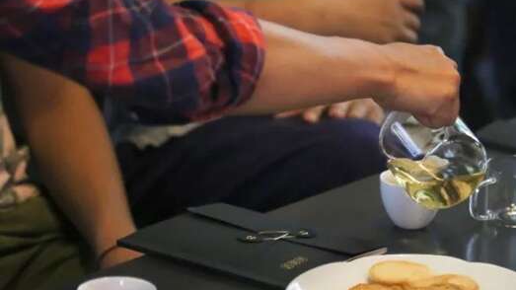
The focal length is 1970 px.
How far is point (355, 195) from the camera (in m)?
1.992
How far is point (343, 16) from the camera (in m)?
2.398
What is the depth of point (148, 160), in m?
2.317
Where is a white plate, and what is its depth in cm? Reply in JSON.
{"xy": [357, 271], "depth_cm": 173.1}
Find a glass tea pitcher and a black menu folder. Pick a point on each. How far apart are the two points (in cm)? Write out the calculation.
Glass tea pitcher: pixel (433, 160), depth ≈ 185.2 cm
Black menu folder: pixel (237, 253), depth ≈ 178.9 cm
Gap across the image ≈ 19.8 cm
Depth gap = 185.2 - 178.9 = 6.3 cm
Distance = √(gap across the image² + depth gap²) = √(19.8² + 6.3²) = 20.8 cm
